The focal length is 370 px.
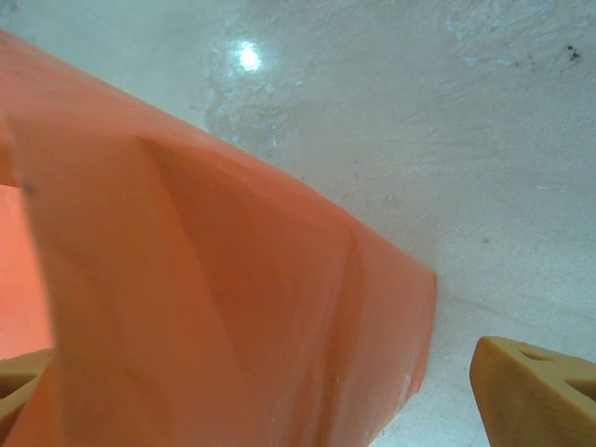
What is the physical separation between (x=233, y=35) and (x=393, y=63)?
0.483 feet

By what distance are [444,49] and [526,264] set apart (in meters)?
0.134

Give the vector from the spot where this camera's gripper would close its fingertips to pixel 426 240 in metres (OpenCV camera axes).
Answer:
(0.075, -0.023, 0.118)

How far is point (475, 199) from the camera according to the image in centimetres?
20.3

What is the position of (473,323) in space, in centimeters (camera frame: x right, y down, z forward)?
(9.5, 5.5, 19.5)

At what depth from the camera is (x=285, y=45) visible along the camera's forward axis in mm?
280

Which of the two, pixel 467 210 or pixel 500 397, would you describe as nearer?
pixel 500 397

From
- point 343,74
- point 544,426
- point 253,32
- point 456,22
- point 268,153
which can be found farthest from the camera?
point 253,32

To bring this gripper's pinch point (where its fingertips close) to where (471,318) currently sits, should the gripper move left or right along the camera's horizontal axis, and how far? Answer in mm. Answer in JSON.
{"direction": "right", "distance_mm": 94}

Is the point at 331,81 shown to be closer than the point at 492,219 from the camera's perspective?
No

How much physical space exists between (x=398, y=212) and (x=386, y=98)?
75mm

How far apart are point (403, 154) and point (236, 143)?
133mm

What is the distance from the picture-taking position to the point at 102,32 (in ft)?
1.333

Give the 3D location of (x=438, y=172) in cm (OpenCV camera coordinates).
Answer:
(8.3, -2.8, 21.4)

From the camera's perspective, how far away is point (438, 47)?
0.734 feet

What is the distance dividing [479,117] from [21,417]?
0.229m

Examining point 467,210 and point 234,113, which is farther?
point 234,113

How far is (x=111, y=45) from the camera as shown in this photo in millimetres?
395

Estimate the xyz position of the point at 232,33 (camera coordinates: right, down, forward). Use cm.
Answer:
(-5.4, -15.9, 30.9)

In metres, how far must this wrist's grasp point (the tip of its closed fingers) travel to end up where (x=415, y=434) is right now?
0.151

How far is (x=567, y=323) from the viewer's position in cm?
17.6

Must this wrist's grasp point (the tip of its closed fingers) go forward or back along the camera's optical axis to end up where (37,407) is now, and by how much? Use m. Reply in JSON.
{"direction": "back", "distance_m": 0.028}

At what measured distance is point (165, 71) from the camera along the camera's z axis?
13.57 inches

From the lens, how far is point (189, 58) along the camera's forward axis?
0.330 m

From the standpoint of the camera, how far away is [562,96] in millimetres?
189

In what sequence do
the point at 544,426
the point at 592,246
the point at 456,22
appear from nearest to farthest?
the point at 544,426, the point at 592,246, the point at 456,22
